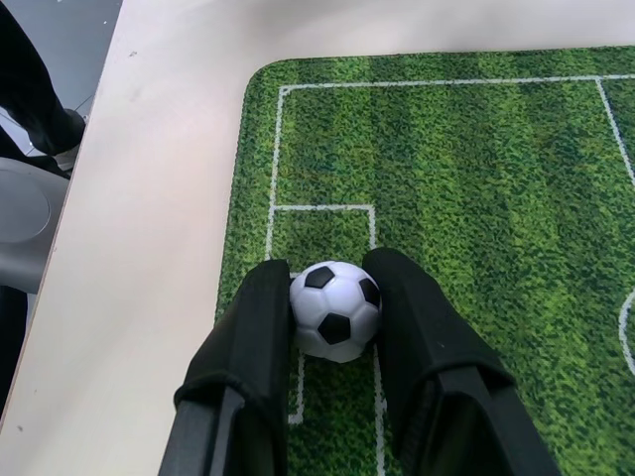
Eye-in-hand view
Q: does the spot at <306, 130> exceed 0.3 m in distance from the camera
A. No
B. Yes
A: A
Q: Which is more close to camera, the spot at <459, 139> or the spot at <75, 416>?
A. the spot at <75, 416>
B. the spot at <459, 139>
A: A
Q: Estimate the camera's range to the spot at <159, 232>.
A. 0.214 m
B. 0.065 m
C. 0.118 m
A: C
